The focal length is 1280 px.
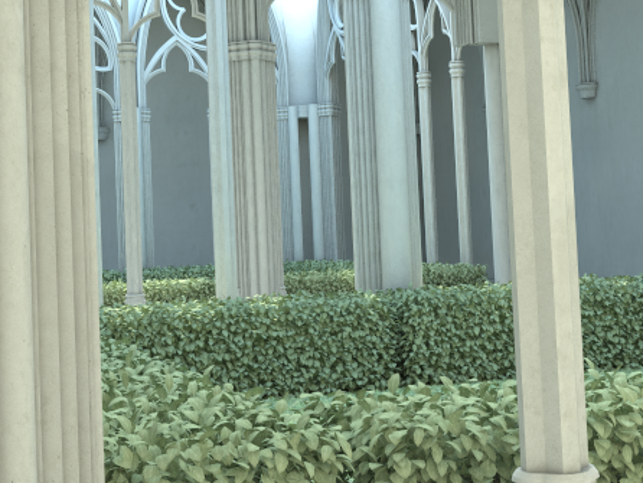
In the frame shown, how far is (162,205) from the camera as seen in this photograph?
1160 inches

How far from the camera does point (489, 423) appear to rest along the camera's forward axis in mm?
4344

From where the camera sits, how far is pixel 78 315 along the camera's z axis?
129 inches

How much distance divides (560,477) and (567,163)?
90 cm

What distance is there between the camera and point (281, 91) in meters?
26.0

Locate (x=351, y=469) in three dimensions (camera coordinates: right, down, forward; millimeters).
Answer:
(96, 744, 4250)

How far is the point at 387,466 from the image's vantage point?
3.99 meters

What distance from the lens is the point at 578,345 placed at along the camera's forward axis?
12.4ft

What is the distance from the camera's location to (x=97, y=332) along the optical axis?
10.9 ft

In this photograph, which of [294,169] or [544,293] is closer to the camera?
[544,293]

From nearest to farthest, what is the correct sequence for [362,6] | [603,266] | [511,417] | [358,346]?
[511,417] → [358,346] → [362,6] → [603,266]

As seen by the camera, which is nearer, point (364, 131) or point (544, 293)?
point (544, 293)

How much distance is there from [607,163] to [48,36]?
2132cm

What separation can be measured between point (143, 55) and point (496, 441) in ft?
71.4

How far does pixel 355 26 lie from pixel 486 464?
890cm

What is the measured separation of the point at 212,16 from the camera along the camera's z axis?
12102 millimetres

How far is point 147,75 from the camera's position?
25.1 m

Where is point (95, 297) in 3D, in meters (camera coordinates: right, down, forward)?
(-0.58, 0.14, 3.31)

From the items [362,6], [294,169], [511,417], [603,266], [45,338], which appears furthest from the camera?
[294,169]

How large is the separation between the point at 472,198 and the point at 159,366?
75.7 ft

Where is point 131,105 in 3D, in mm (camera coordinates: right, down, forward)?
(-2457, -1756, 16444)

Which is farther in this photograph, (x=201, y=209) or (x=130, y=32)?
(x=201, y=209)

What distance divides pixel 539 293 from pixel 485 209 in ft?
81.8
